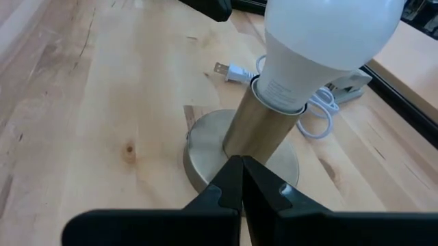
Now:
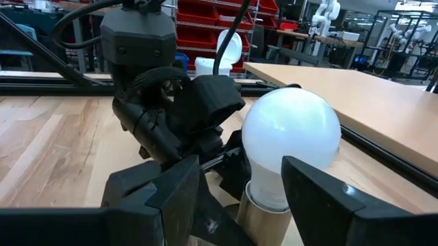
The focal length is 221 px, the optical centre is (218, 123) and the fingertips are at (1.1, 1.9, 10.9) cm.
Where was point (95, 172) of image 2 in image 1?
[93, 69]
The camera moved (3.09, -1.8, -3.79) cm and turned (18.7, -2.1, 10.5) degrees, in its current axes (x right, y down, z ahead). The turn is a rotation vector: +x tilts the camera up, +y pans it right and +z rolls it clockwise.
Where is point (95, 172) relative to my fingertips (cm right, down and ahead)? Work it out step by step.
Match in image 1: (93, 69)
Lens distortion: small
Without the rotation = (93, 69) rotated by (-18.7, 2.1, -10.5) degrees = (104, 164)
Parallax in x = 104 − 95 = 9 px, too small to triangulate
Estimated depth ≈ 26.7 cm
Right of the camera ≈ -15.1 cm
Down from the camera ≈ 6.0 cm
Offset = (right, down, depth) − fingertips = (-15.1, 6.0, 26.7) − (1.1, 1.9, 10.9) = (-16.2, 4.1, 15.8) cm
Between the fingers? no
